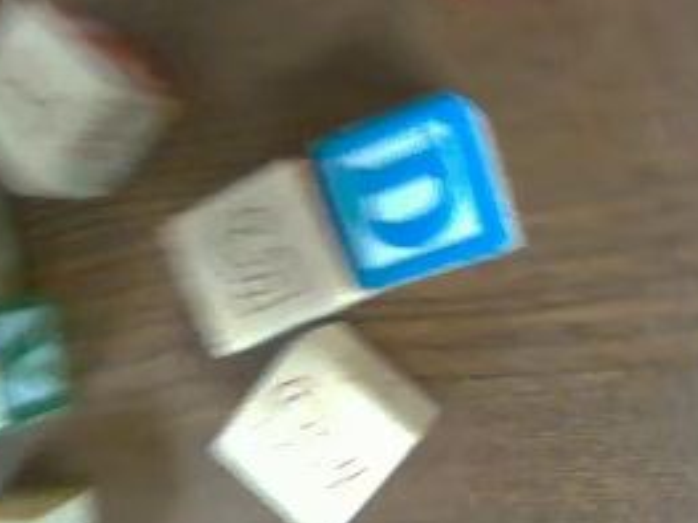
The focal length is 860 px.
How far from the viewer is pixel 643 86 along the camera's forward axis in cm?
18.1

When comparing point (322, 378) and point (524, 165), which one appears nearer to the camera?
point (322, 378)

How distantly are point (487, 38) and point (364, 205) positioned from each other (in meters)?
0.052

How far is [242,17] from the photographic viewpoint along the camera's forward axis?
0.660ft

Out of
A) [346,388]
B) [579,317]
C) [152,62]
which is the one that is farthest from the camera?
[152,62]

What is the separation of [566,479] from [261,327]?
75 millimetres

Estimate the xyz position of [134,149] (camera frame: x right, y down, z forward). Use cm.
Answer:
(-5.2, -2.7, 20.4)

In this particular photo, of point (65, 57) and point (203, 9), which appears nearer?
point (65, 57)

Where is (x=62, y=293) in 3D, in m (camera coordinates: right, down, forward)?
(-0.073, 0.008, 0.216)

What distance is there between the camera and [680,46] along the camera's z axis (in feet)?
0.587

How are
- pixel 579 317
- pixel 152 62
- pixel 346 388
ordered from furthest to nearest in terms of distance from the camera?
1. pixel 152 62
2. pixel 579 317
3. pixel 346 388

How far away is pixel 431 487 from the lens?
194 millimetres

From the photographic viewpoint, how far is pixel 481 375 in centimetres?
19.1

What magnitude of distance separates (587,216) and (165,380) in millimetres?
106

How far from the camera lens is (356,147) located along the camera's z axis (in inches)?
6.40

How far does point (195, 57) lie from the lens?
0.670 feet

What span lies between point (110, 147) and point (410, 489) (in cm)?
10.3

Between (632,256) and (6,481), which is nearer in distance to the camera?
(632,256)

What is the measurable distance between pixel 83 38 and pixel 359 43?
61 millimetres

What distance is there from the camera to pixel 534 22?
0.186m

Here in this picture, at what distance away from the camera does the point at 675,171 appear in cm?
18.0

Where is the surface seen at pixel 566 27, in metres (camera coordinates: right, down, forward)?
(0.045, -0.048, 0.184)

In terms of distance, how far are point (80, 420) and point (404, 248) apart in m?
0.105
